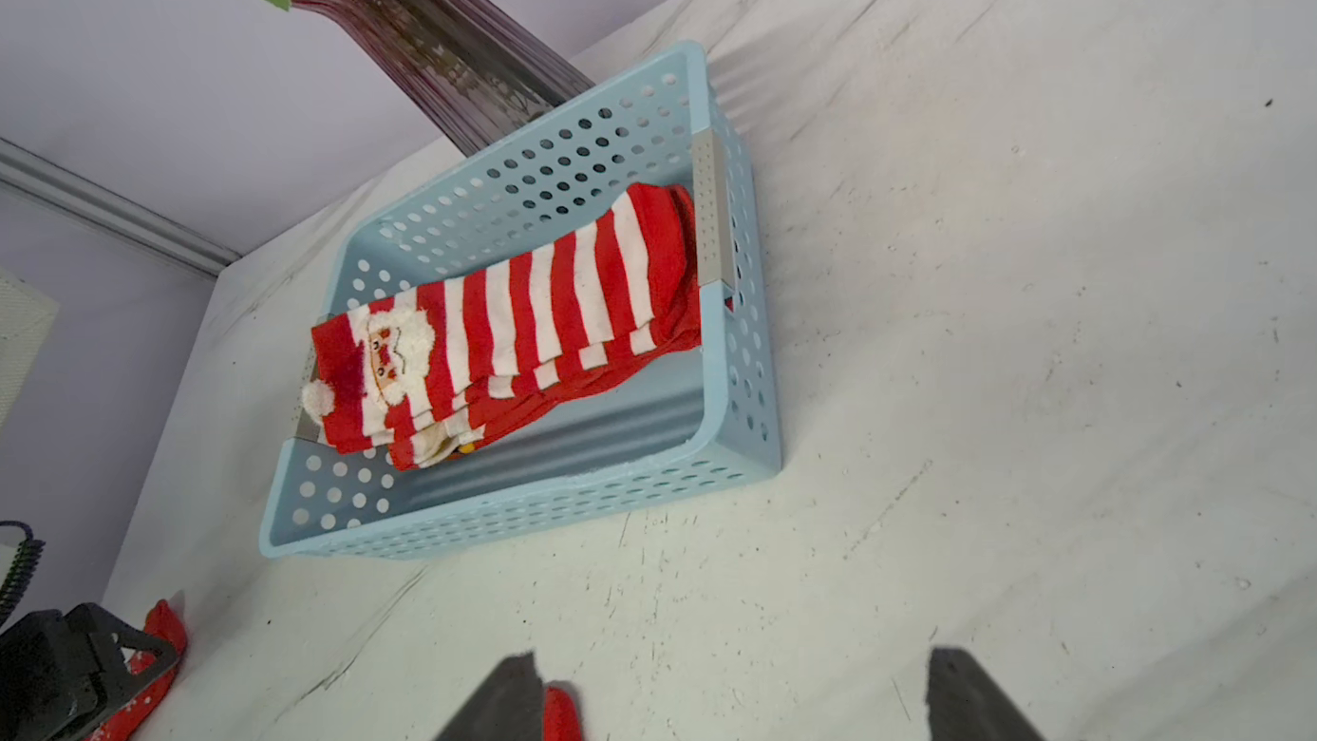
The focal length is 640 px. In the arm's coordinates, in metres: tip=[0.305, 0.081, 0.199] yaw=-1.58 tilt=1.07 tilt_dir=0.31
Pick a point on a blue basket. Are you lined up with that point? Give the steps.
Blue basket: at (608, 142)
Going straight down, the gripper lands at: (977, 707)
Offset right in the image: about -0.156 m
Offset up in the image: about 0.280 m
Image right, in the arm's axes = (cos(yaw), sin(yaw)) = (cos(-1.58), sin(-1.58)) = (-0.009, -1.000)
Image up, in the arm's axes = (-sin(yaw), cos(yaw)) = (1.000, -0.009)
Move = offset right * image right + offset up * image up = -0.156 * (-0.009, -1.000) + 0.280 * (1.000, -0.009) = (0.281, 0.153) m
Target = tip + move = (0.305, 0.081) + (0.281, 0.153) = (0.586, 0.234) m
Distance to move = sqrt(0.281^2 + 0.153^2) = 0.320 m
Lined up (within 0.02 m)? 0.320 >= 0.02, so no
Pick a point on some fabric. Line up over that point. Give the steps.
Fabric: at (462, 356)
Going straight down, the gripper lands at: (977, 707)
Offset right in the image: about -0.245 m
Offset up in the image: about 0.163 m
Image right, in the arm's axes = (cos(yaw), sin(yaw)) = (cos(-1.58), sin(-1.58)) = (-0.009, -1.000)
Image up, in the arm's axes = (-sin(yaw), cos(yaw)) = (1.000, -0.009)
Move = offset right * image right + offset up * image up = -0.245 * (-0.009, -1.000) + 0.163 * (1.000, -0.009) = (0.165, 0.244) m
Target = tip + move = (0.305, 0.081) + (0.165, 0.244) = (0.470, 0.325) m
Distance to move = sqrt(0.165^2 + 0.244^2) = 0.295 m
Lined up before the move (within 0.02 m)? 0.295 >= 0.02, so no
